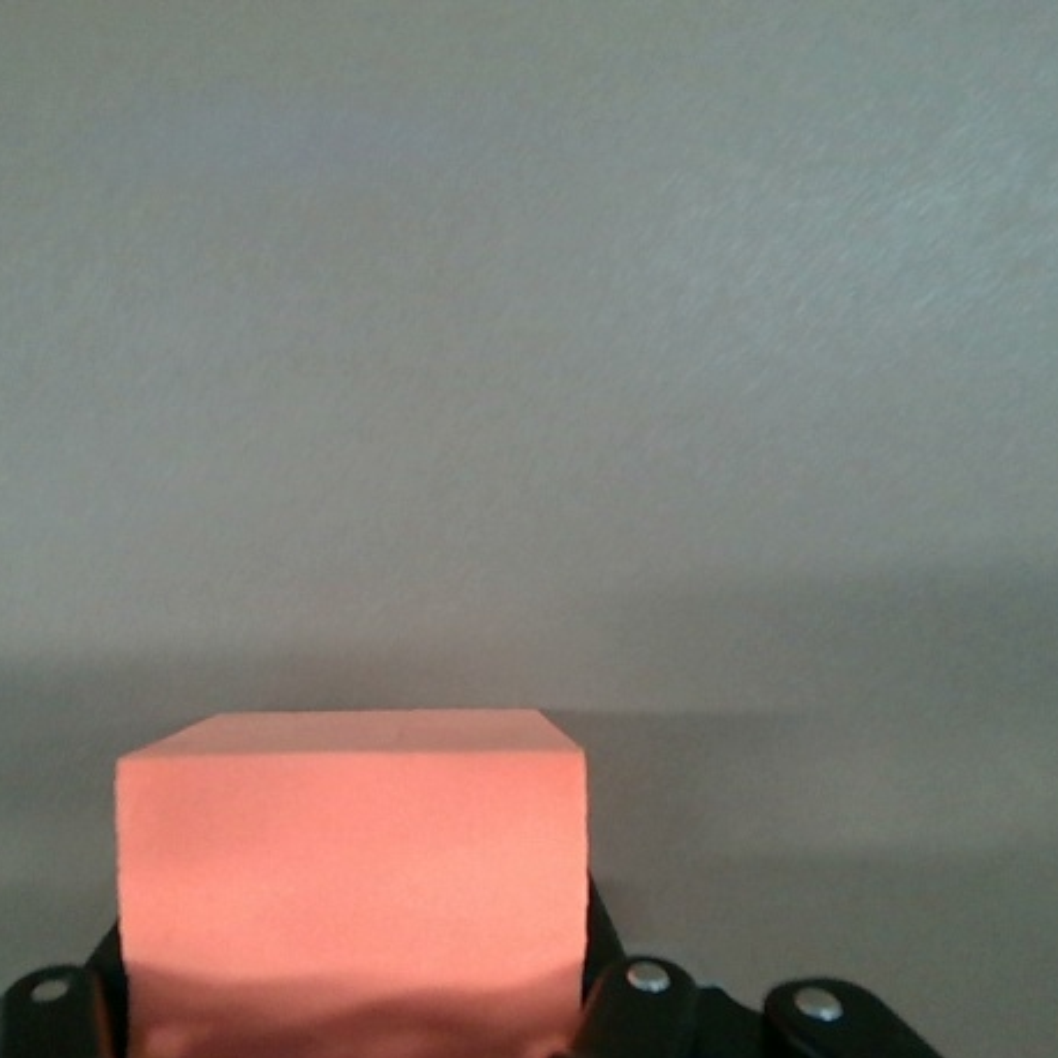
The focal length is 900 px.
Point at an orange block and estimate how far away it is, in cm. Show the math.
Pixel: (352, 888)
Opposite edges: (121, 910), (585, 910)
Apparent size = 585 − 121 = 464 px
True size ≈ 6.1 cm
Distance = focal length × true size ÷ apparent size = 900 × 6.1 ÷ 464 = 11.8 cm
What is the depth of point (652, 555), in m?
0.167
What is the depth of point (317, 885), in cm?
11.7
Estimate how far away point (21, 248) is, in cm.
16.9
